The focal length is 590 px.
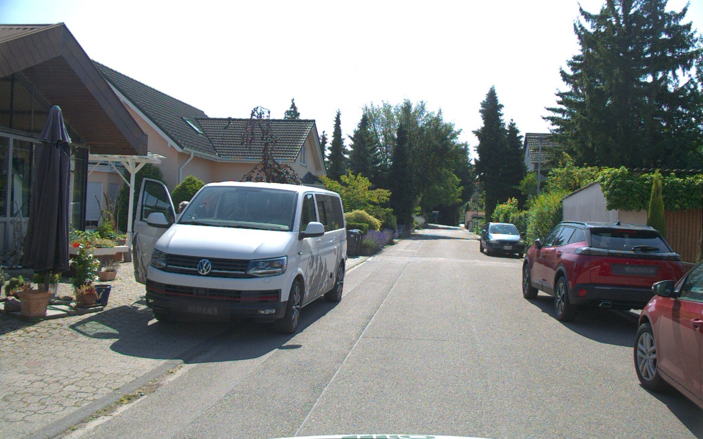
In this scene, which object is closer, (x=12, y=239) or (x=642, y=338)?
(x=642, y=338)

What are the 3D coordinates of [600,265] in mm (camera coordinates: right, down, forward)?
(3596, 696, 8733)

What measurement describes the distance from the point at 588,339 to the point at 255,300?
4222mm

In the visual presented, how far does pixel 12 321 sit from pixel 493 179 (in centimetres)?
4675

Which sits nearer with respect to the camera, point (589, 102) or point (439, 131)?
point (589, 102)

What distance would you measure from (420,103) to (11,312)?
45571 mm

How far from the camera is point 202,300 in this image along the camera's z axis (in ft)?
22.9

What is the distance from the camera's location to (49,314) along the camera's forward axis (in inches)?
289

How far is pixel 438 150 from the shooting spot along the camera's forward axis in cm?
5177

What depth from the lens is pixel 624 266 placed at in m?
8.68

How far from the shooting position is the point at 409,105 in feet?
166

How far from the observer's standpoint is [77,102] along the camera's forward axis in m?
13.2

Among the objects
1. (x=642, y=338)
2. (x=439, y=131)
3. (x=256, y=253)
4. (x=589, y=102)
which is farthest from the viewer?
(x=439, y=131)

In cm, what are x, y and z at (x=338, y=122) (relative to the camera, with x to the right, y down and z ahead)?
(-146, -707, 4689)

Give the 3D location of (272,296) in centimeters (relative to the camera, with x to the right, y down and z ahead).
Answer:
(-101, 92, 708)

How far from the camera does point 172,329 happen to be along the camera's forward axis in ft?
23.6

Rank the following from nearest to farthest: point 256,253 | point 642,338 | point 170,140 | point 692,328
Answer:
1. point 692,328
2. point 642,338
3. point 256,253
4. point 170,140

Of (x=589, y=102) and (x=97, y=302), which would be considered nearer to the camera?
(x=97, y=302)

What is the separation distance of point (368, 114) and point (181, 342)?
48210 millimetres

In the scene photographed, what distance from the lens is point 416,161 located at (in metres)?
51.6

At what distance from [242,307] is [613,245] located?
18.2 ft

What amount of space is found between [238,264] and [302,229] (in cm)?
120

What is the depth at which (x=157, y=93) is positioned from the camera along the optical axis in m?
33.6
